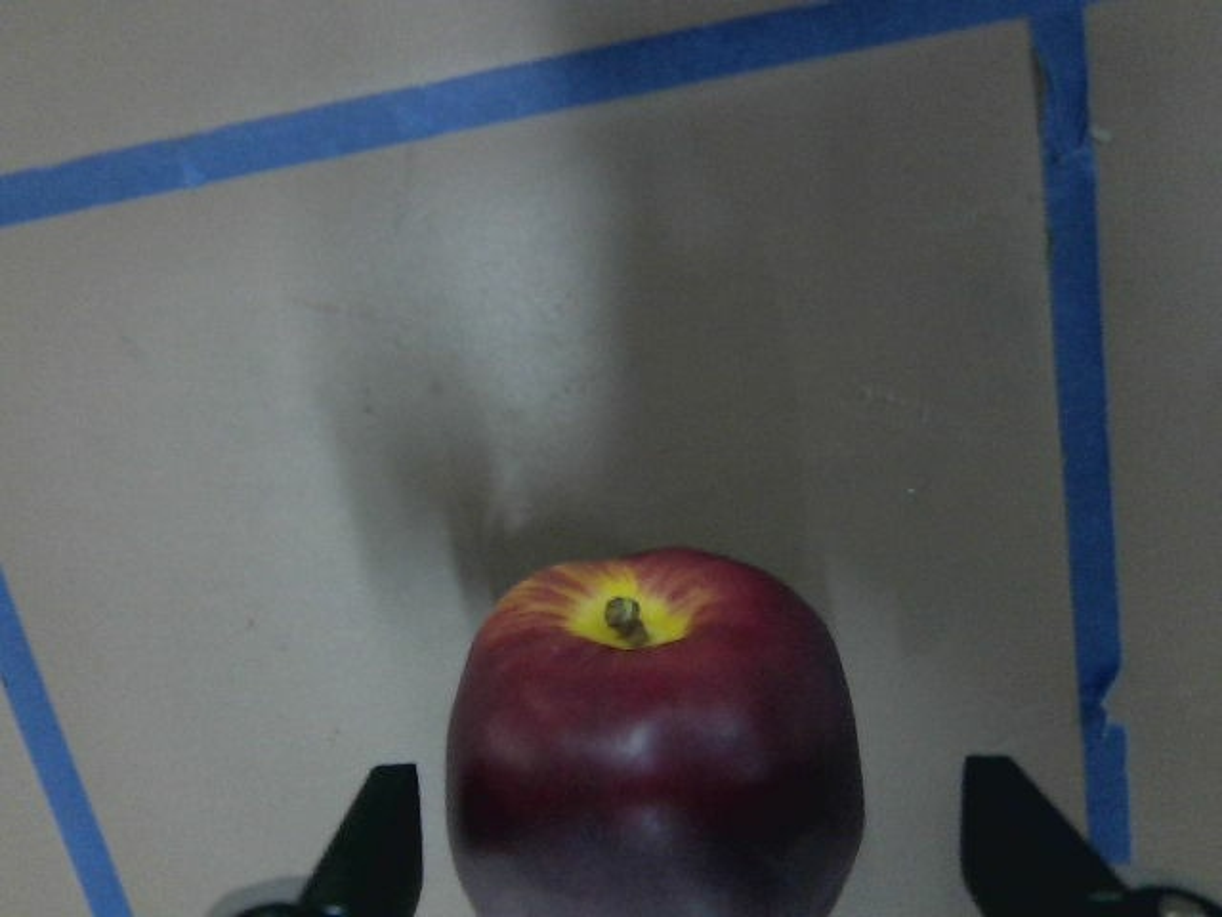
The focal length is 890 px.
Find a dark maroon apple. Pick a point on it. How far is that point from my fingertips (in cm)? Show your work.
Where the fingertips would meet: at (684, 779), depth ≈ 16.0 cm
Dark maroon apple: at (655, 763), depth ≈ 13.4 cm
Forward = object depth - fingertip depth = 13.4 - 16.0 = -2.6 cm
Right of the fingertips ≈ -0.6 cm
Down from the fingertips ≈ -1.2 cm
Straight-line distance = sqrt(forward^2 + right^2 + down^2) = sqrt((-2.6)^2 + (-0.6)^2 + (-1.2)^2) = 2.9 cm
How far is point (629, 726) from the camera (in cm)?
13.6
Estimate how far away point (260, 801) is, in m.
0.191
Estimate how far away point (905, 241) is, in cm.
16.0
